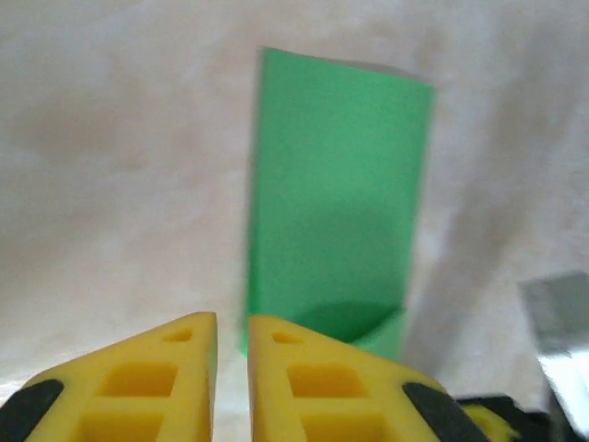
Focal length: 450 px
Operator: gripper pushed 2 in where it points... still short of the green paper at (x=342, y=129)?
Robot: yes
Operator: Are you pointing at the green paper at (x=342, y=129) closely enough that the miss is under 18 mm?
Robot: no
